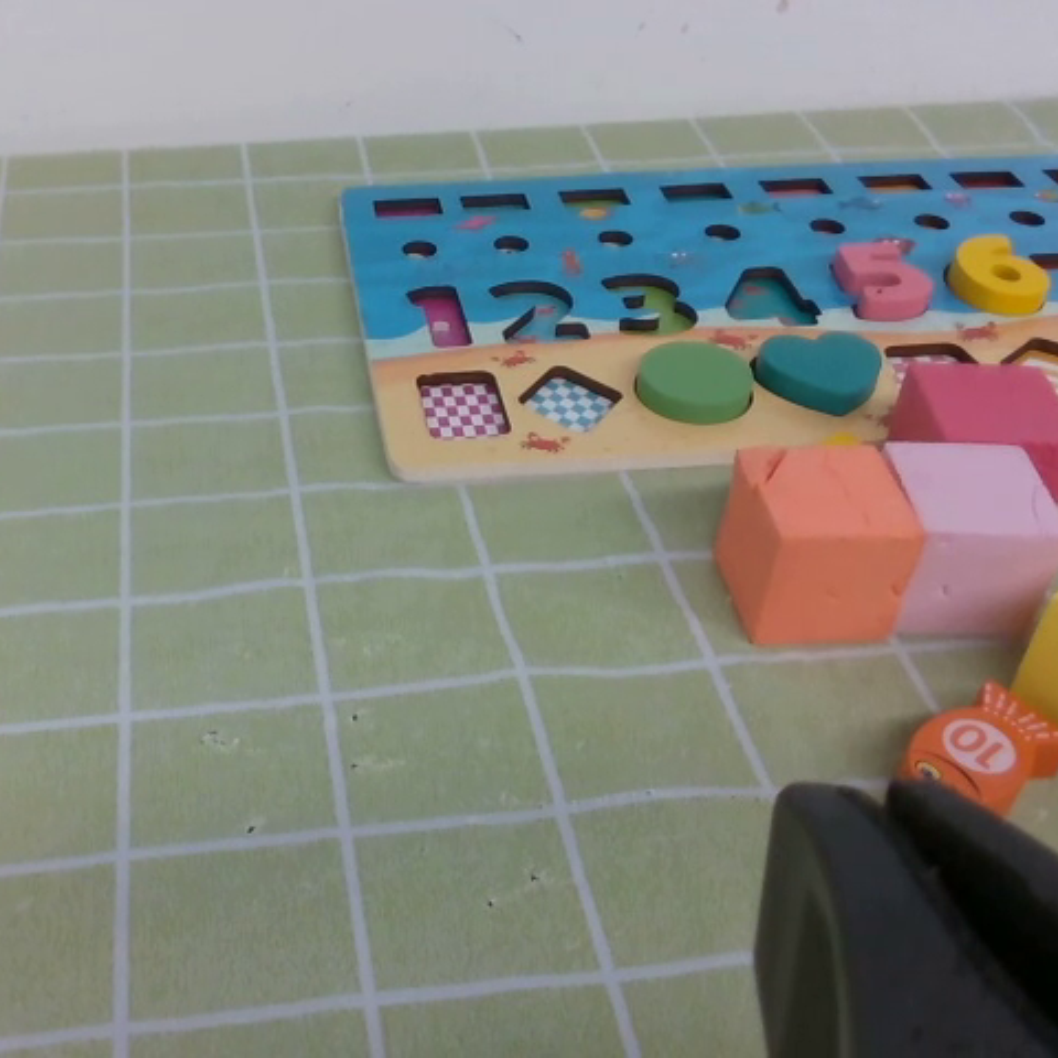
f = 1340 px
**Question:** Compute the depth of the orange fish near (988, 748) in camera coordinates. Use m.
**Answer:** 0.288 m from the camera.

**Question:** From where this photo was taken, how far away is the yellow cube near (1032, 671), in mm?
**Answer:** Around 303 mm.

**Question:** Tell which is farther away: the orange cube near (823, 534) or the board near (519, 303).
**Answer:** the board

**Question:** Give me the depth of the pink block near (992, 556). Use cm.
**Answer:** I'd say 31.3 cm.

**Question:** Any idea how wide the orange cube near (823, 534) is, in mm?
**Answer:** I'd estimate 51 mm.

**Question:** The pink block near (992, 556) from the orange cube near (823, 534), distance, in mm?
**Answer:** Around 42 mm.

